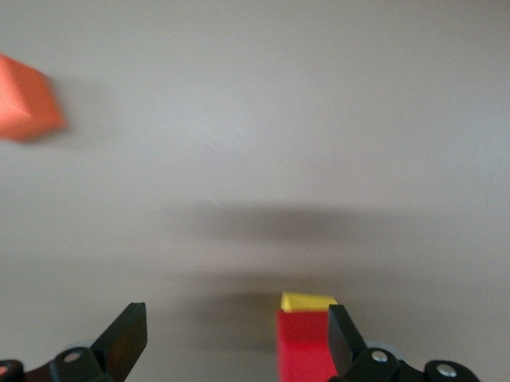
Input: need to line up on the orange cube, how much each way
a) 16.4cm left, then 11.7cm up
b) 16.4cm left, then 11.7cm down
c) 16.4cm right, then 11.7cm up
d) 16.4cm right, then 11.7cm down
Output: a
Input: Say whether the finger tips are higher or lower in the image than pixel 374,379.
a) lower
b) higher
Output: b
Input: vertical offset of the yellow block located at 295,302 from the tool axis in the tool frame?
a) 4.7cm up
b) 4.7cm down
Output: b
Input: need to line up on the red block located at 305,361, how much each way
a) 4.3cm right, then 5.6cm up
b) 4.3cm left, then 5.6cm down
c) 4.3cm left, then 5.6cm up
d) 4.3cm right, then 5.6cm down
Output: d
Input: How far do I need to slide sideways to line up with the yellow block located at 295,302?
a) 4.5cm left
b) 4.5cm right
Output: b
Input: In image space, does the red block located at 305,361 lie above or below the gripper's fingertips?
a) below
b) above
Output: a
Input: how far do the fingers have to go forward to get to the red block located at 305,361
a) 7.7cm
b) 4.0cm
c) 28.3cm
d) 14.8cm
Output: b
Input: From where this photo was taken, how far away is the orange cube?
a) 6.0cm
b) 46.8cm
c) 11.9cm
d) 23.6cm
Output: d
